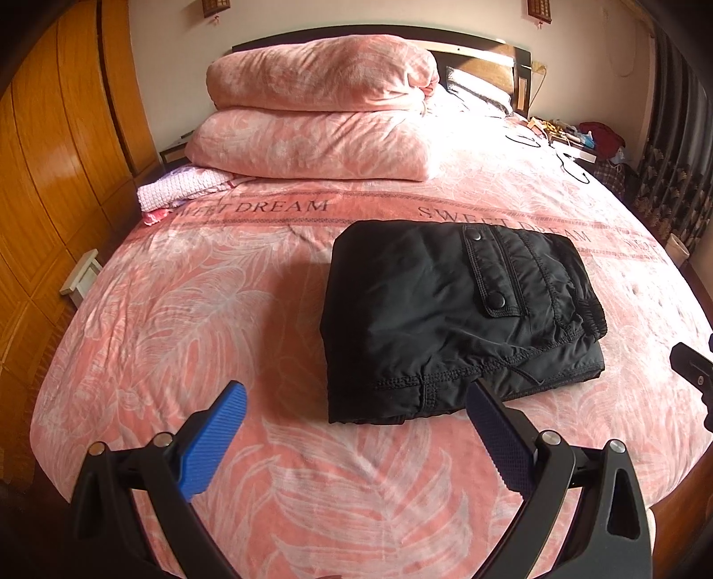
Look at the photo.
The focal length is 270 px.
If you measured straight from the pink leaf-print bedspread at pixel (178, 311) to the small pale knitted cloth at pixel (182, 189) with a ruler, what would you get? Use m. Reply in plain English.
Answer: A string stretched from the pink leaf-print bedspread at pixel (178, 311) to the small pale knitted cloth at pixel (182, 189) would measure 0.411 metres.
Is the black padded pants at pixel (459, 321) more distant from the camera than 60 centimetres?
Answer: no
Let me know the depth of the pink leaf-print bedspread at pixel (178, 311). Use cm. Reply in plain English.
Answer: Along the camera's viewing axis, the pink leaf-print bedspread at pixel (178, 311) is 34.5 centimetres out.
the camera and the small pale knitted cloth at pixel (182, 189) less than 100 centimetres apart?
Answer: yes
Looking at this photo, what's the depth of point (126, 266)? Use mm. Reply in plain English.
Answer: From the viewpoint of this photo, point (126, 266) is 450 millimetres away.
